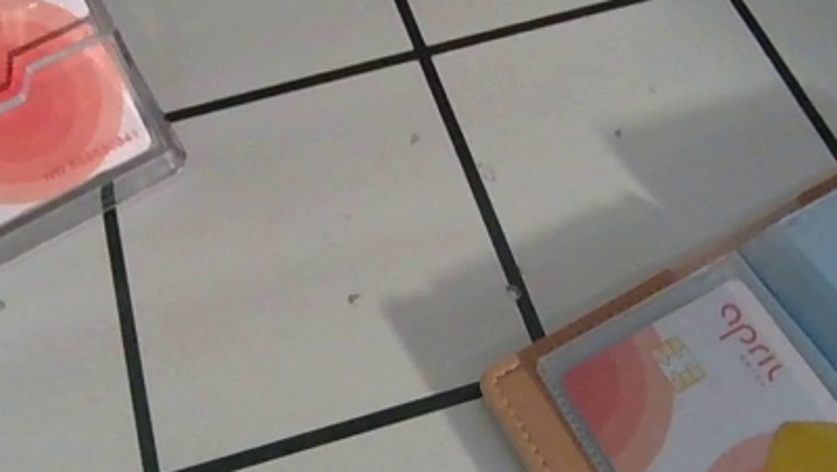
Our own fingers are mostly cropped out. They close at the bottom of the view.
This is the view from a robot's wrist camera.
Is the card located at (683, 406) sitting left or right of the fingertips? right
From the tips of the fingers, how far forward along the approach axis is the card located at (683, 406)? about 7.6 centimeters
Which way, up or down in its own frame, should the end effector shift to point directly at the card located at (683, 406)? down
